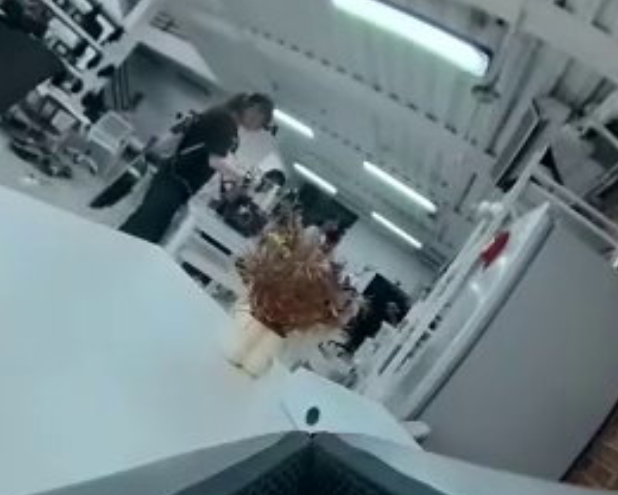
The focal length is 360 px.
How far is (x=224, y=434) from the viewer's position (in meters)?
0.37

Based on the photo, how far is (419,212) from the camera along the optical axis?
15.696 feet

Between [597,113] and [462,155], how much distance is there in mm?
1979

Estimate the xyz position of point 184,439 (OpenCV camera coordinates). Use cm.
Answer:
(-12.3, 18.8, 31.6)

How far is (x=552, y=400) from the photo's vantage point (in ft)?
3.01

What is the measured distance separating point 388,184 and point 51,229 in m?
4.61

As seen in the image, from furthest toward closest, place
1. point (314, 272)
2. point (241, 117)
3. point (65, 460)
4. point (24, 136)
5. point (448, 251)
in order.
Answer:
point (448, 251), point (24, 136), point (241, 117), point (314, 272), point (65, 460)

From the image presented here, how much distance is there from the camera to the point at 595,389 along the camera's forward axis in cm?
89.4

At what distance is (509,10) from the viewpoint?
67.28 inches

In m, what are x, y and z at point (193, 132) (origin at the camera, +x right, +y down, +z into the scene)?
(-0.722, -0.728, 2.146)

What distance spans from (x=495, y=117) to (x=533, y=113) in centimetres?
83.8

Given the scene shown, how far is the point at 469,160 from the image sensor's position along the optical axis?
3730mm

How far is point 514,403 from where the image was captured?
3.095ft

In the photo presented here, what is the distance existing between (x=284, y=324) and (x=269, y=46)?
4674mm

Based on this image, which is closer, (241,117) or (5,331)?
(5,331)

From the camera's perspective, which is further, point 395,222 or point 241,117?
point 395,222

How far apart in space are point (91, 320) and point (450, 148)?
4.05 metres

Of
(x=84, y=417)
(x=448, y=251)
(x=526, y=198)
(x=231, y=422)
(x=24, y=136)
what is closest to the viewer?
(x=84, y=417)

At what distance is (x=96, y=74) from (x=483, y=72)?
445.2 cm

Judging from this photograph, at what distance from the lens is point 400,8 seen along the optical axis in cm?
207.5

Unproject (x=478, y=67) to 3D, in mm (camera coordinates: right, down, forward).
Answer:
(1069, -1138, 2020)

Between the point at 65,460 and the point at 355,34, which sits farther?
the point at 355,34

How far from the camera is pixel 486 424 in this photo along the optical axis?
0.95 meters
